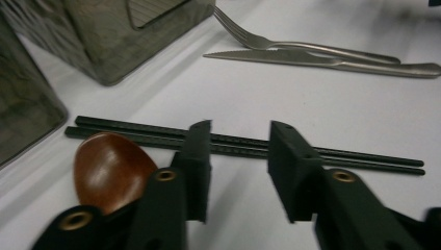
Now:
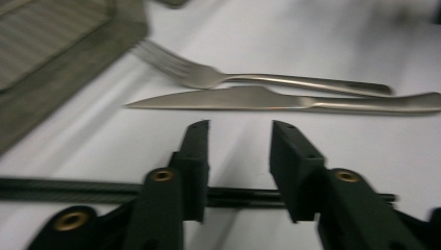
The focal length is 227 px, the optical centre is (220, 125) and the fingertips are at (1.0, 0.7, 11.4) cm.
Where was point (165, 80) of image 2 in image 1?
[233, 39]
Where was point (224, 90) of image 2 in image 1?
[272, 51]
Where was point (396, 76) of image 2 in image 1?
[402, 52]
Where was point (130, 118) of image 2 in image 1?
[207, 63]
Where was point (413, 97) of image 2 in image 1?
[416, 65]
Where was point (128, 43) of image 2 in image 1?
[203, 15]
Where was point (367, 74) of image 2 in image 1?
[379, 49]
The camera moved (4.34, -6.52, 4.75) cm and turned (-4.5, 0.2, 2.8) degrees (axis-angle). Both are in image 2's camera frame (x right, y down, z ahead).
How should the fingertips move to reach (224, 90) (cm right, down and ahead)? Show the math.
Same point in image 1: (272, 51)
Lens distortion: small
Corrected for the turn = (272, 51) rotated by (4.5, -0.2, -2.8) degrees = (268, 28)
Parallax in y = 28 - 90 = -62 px
Pixels from centre = 28 - 125 = -97 px
Depth = (focal length * move down - pixels from centre * move ahead) / parallax = (227 * (-6.52) - (-97) * 4.75) / (-62) = (-1480.04 - (-460.75)) / (-62) = -1019.29 / (-62) = 16.4 cm
Right of the camera = (x - centre x) * depth / focal length = (224 - 220) * 16.4 / 227 = 0.3 cm
Down from the camera = (y - centre y) * depth / focal length = (90 - 125) * 16.4 / 227 = -2.5 cm
Offset = (right, down, depth) - fingertips = (0.3, -2.5, 16.4) - (1.0, 0.7, 11.4) = (-0.7, -3.2, 5.0) cm
Between the fingers? no
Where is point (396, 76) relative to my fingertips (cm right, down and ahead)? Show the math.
Same point in image 1: (402, 52)
Lens distortion: small
Corrected for the turn = (402, 52) rotated by (4.5, -0.2, -2.8) degrees = (402, 23)
Parallax in y = 23 - 76 = -53 px
Pixels from centre = 23 - 125 = -102 px
Depth = (focal length * move down - pixels from centre * move ahead) / parallax = (227 * (-6.52) - (-102) * 4.75) / (-53) = (-1480.04 - (-484.5)) / (-53) = -995.54 / (-53) = 18.8 cm
Right of the camera ≈ 14.8 cm
Down from the camera ≈ -4.1 cm
Offset = (right, down, depth) - fingertips = (14.8, -4.1, 18.8) - (1.0, 0.7, 11.4) = (13.8, -4.8, 7.4) cm
Between the fingers? no
